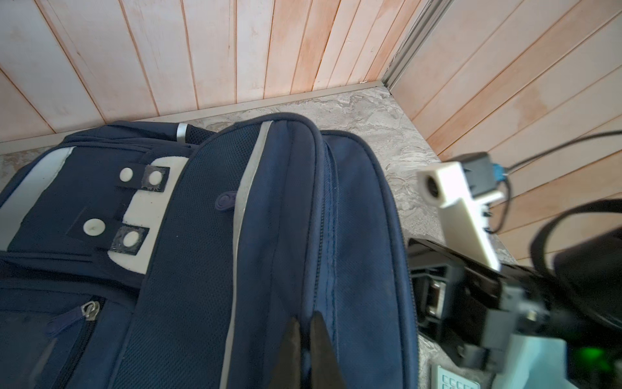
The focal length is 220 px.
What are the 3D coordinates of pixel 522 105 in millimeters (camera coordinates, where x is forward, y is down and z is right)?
(478, -193, 479)

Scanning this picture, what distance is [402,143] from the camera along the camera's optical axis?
0.555 m

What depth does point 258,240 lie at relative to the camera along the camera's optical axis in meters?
0.124

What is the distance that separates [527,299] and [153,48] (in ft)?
1.649

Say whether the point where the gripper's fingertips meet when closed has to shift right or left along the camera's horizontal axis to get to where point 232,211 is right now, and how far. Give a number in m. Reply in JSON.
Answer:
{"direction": "left", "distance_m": 0.050}

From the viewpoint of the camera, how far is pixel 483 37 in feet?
1.610

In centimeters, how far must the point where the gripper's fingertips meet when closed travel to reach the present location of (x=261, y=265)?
3.8

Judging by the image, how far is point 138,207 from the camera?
0.771ft

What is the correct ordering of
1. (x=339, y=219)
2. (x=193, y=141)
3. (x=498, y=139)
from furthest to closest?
(x=498, y=139), (x=193, y=141), (x=339, y=219)

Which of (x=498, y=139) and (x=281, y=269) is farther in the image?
(x=498, y=139)

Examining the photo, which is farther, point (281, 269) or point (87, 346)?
point (87, 346)

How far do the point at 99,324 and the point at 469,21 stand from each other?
80.5 centimetres

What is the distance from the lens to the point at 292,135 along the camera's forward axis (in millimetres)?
148

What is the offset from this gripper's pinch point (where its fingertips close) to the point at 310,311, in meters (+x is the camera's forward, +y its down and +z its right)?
(-0.012, -0.012, 0.003)

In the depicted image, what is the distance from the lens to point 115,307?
0.659ft

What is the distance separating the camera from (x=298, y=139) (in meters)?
0.139

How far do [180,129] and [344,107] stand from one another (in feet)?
1.251

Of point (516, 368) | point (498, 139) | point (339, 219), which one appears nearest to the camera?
point (339, 219)

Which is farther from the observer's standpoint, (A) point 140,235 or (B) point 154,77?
(B) point 154,77

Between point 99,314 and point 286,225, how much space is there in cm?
21.2

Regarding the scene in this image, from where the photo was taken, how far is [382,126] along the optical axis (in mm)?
557

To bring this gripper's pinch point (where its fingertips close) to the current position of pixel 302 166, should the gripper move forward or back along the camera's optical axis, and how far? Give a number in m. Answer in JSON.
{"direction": "forward", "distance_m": 0.030}

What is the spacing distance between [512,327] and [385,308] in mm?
127

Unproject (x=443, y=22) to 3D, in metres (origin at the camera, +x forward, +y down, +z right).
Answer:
(0.536, -0.409, 0.343)

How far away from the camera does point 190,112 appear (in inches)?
16.26

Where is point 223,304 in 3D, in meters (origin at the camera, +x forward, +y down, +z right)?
(0.128, 0.058, -0.048)

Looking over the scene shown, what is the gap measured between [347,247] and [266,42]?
1.384 feet
